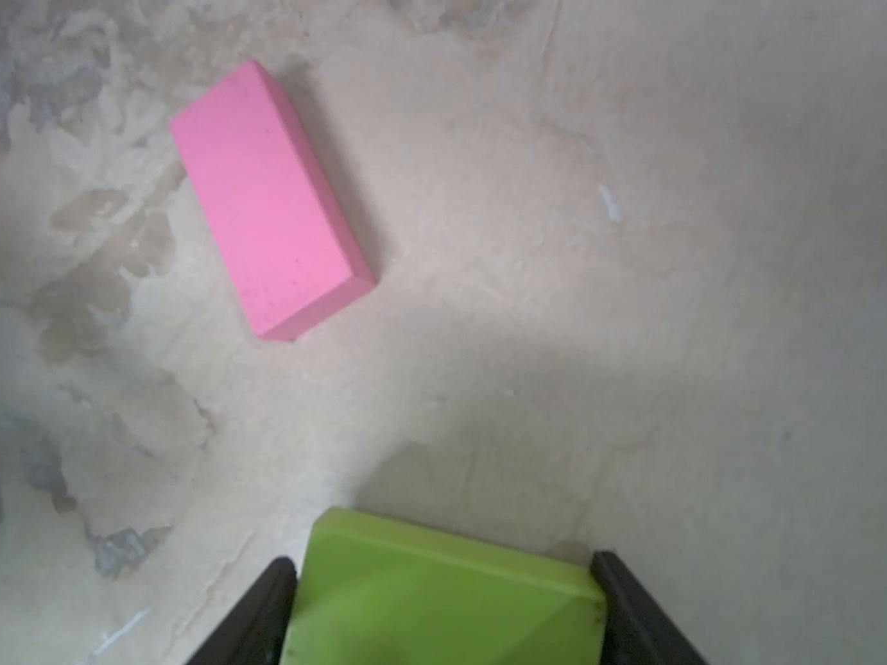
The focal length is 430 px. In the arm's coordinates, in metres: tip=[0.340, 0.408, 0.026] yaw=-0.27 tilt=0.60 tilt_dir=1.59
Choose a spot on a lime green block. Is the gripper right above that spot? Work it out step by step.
Lime green block: at (446, 630)
Going straight down, the gripper lands at: (447, 587)
Error right in the image ≈ 0.002 m
Error up in the image ≈ -0.004 m
Image right, in the arm's axes = (cos(yaw), sin(yaw)) = (cos(-0.27), sin(-0.27)) = (0.964, -0.267)
Image up, in the arm's axes = (-sin(yaw), cos(yaw)) = (0.267, 0.964)
Move = error right × image right + error up × image up = 0.002 × (0.964, -0.267) + (-0.004) × (0.267, 0.964) = (0.001, -0.004) m
New position = tip + move = (0.340, 0.408) + (0.001, -0.004) = (0.341, 0.404) m
Distance to move = √(0.001² + (-0.004)²) = 0.004 m
Lined up (within 0.02 m)? 0.004 < 0.02, so yes
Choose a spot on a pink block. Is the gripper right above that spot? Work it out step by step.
Pink block: at (283, 235)
Going straight down, the gripper lands at: (447, 587)
Error right in the image ≈ -0.039 m
Error up in the image ≈ 0.074 m
Image right, in the arm's axes = (cos(yaw), sin(yaw)) = (cos(-0.27), sin(-0.27)) = (0.964, -0.267)
Image up, in the arm's axes = (-sin(yaw), cos(yaw)) = (0.267, 0.964)
Move = error right × image right + error up × image up = -0.039 × (0.964, -0.267) + 0.074 × (0.267, 0.964) = (-0.018, 0.082) m
New position = tip + move = (0.340, 0.408) + (-0.018, 0.082) = (0.322, 0.490) m
Distance to move = √((-0.018)² + 0.082²) = 0.084 m
Lined up (within 0.02 m)? 0.084 ≥ 0.02, so no
